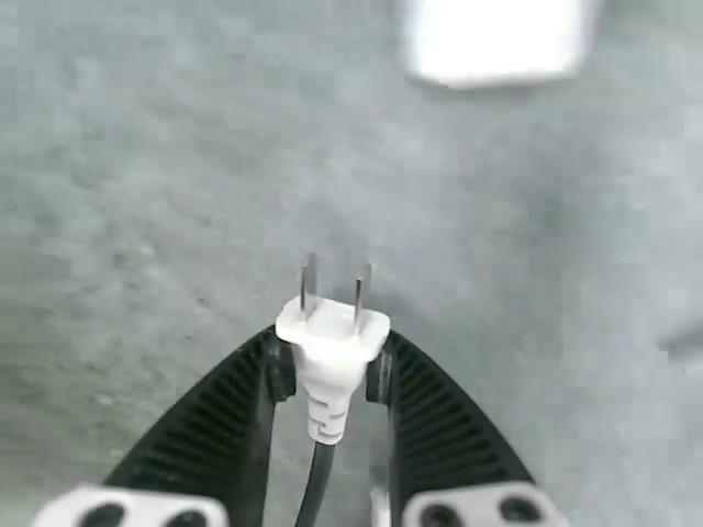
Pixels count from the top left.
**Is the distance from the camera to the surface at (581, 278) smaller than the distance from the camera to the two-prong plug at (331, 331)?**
no

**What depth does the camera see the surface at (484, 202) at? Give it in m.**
0.13 m

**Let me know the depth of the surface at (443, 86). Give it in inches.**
5 in

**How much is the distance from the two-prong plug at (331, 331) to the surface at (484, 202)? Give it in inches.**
2 in

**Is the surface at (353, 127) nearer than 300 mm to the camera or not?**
yes

